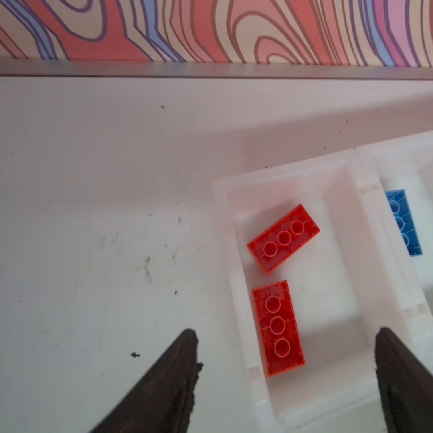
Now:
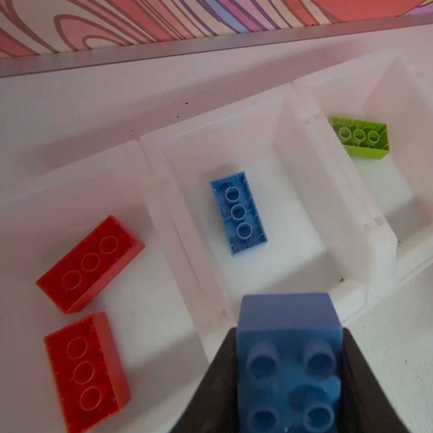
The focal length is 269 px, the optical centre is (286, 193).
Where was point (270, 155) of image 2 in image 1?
[417, 178]
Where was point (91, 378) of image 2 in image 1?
[282, 331]
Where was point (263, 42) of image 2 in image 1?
[406, 77]
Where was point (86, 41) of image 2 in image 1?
[269, 57]
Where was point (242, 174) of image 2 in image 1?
[402, 191]
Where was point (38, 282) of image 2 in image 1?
[248, 244]
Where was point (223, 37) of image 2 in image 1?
[372, 67]
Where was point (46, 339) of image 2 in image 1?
[253, 291]
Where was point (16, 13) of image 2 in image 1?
[236, 31]
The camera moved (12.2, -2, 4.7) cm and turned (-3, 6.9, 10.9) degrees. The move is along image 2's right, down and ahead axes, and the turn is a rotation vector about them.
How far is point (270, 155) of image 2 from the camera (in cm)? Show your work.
Match in image 1: (417, 178)
Lens distortion: small
Corrected for the turn = (417, 178) rotated by (3, -6.9, -10.9) degrees = (374, 144)
Disparity in x = 374 - 270 = 104 px
Pixels from centre = 374 - 286 = 88 px
Depth = (focal length * move right - pixels from centre * move ahead) / disparity = (269 * 12.2 - 88 * 4.7) / 104 = (3281.8 - 413.6) / 104 = 2868.2 / 104 = 27.6 cm
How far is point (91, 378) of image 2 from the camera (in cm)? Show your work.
Match in image 1: (282, 331)
Lens distortion: small, but non-square pixels can throw off triangulation
Estimated depth ~ 18.2 cm
